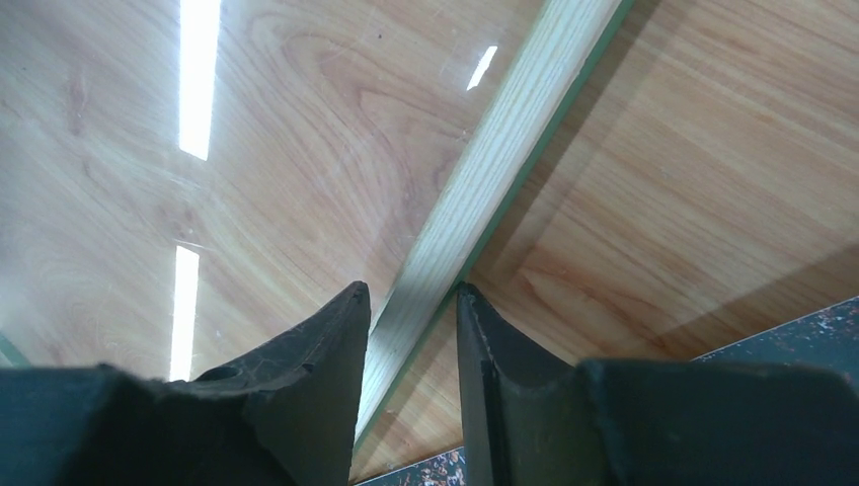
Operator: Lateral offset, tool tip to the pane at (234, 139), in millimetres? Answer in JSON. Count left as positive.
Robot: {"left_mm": 74}
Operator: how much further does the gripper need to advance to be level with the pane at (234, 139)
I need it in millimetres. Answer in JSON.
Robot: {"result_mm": 67}
